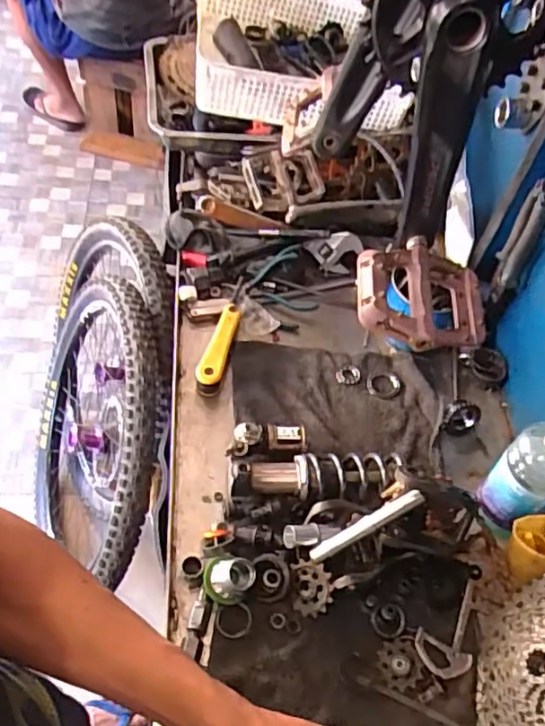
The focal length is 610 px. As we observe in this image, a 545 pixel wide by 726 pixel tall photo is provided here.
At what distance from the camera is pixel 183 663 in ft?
1.325

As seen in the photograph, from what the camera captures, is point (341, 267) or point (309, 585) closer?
point (309, 585)

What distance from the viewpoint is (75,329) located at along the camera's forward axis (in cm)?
143.2

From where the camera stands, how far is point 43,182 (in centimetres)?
226.7

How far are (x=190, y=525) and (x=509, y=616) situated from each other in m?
0.337

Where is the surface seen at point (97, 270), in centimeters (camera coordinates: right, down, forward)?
(-39.8, -20.2, 141.6)

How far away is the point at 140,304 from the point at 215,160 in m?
0.315

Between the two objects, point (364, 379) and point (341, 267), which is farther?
point (341, 267)

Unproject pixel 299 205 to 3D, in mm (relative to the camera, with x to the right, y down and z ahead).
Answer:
(37, -212, 872)

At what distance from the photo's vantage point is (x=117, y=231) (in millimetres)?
1271

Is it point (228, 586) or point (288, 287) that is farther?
point (288, 287)

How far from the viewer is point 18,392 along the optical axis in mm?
1756

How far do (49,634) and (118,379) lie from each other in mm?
1052

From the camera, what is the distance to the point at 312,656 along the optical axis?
56.2 centimetres

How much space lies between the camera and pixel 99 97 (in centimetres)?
226.9

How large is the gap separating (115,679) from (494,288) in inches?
24.49

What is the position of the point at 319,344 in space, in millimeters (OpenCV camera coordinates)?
(63, -21, 829)

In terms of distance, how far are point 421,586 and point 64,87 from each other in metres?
2.292

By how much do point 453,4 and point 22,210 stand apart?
80.22 inches

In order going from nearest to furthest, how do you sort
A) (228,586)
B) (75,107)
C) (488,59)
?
(488,59) < (228,586) < (75,107)

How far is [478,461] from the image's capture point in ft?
2.416

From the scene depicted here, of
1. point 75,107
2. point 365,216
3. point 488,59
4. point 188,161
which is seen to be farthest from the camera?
point 75,107

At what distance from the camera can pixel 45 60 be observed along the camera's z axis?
2.311m
